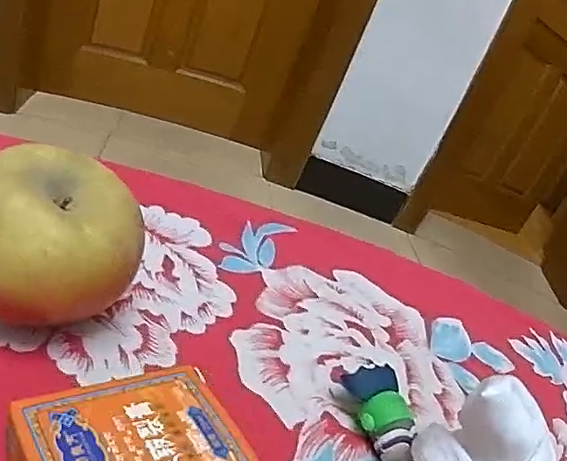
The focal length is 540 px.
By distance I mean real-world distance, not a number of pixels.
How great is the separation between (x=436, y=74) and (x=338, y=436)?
4.847 feet

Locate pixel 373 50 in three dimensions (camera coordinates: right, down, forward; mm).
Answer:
(271, -516, 1461)

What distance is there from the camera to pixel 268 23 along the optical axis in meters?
1.587

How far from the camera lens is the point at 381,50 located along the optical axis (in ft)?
4.795

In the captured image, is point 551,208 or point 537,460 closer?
point 537,460

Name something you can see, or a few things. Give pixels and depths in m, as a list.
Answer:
- small green toy [386, 422]: 0.206 m
- apple [41, 233]: 0.159 m
- white cloth [491, 452]: 0.165 m

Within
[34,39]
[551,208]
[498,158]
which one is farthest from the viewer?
[551,208]

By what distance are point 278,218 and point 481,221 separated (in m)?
2.085

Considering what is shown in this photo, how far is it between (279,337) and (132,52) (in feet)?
5.144

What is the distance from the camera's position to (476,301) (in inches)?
14.47

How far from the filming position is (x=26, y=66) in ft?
4.861

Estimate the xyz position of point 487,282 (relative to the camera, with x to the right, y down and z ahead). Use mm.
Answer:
(717, 139, 1792)

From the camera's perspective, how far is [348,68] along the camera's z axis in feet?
4.894

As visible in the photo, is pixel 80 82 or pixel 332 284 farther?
pixel 80 82

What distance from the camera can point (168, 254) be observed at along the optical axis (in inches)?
10.29

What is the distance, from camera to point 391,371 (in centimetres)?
22.8

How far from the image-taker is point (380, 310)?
0.297 m

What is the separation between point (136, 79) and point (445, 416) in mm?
1607
